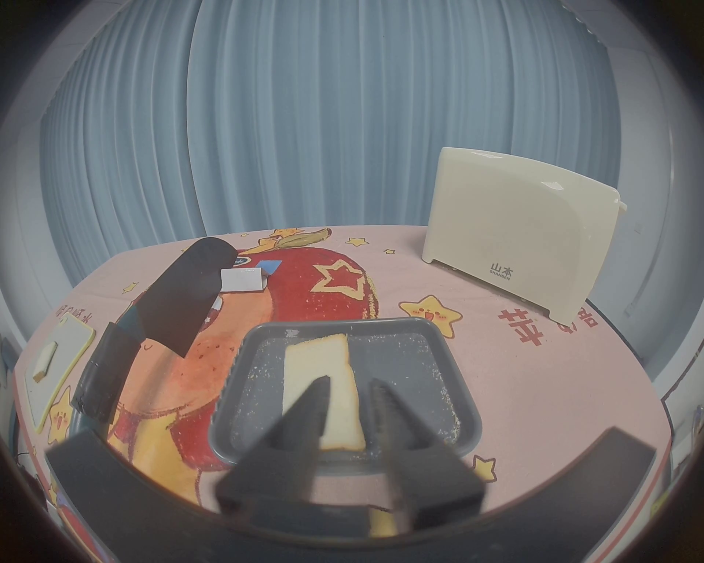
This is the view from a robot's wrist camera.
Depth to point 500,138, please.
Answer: That's 0.620 m.
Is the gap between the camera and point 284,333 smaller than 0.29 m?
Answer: Yes.
